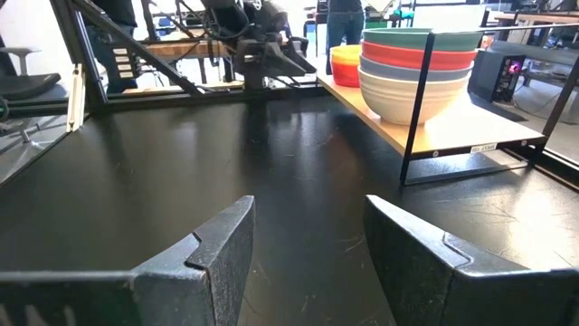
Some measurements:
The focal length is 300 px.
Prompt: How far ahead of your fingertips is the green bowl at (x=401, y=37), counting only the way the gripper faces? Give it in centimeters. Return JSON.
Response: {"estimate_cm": 29}

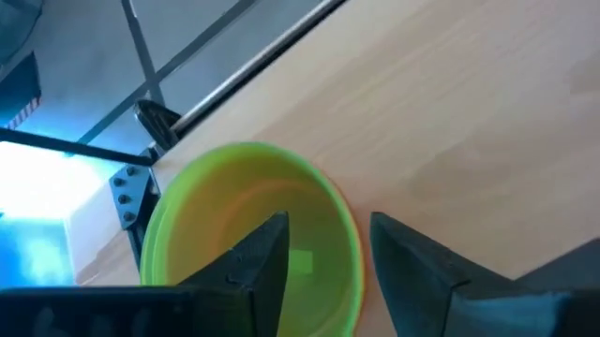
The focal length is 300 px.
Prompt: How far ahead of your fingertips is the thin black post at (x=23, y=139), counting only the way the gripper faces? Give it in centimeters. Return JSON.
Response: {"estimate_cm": 9}

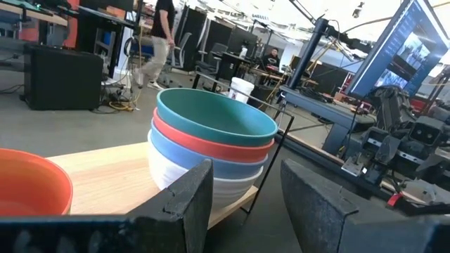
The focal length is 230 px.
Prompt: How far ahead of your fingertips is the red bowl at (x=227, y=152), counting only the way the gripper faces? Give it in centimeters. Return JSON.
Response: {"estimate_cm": 10}

